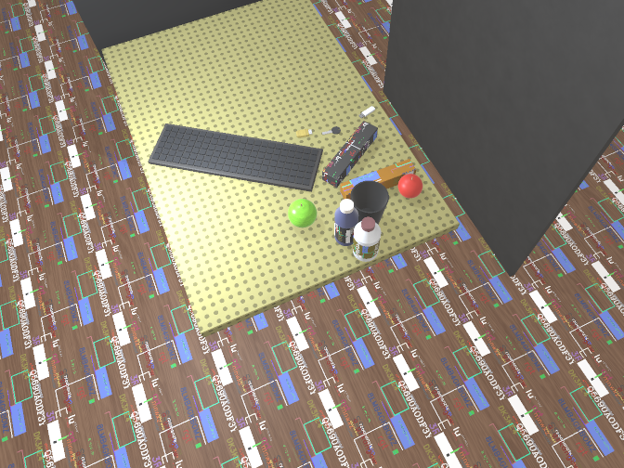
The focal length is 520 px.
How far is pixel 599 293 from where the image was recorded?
1807mm

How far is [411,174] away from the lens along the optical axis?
49.41 inches

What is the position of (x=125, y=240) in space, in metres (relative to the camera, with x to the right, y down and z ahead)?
(-0.706, 0.023, 1.998)

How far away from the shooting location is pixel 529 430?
1.603 m

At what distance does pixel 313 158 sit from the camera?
132.9 cm

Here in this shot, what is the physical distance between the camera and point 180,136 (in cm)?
138.1

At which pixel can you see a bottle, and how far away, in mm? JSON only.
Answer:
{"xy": [345, 222], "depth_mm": 1132}

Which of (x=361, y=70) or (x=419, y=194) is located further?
(x=361, y=70)

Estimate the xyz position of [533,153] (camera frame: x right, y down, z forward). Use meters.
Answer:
(0.632, -0.229, 1.453)

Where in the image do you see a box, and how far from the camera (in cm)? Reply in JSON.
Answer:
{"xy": [349, 154], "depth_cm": 130.4}

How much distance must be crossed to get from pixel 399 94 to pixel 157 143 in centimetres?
114.7

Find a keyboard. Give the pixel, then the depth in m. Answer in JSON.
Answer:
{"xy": [237, 157], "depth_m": 1.341}

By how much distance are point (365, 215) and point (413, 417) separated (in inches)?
31.88

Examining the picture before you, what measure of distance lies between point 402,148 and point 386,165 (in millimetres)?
72

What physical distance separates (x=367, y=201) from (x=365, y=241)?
15.9cm

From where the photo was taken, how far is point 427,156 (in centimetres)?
212.5

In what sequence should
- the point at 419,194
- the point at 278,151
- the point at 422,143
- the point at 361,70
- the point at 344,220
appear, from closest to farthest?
1. the point at 344,220
2. the point at 419,194
3. the point at 278,151
4. the point at 422,143
5. the point at 361,70

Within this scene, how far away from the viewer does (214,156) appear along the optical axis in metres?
1.346

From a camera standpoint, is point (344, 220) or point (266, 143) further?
point (266, 143)

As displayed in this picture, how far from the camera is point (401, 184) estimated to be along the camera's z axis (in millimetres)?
1246
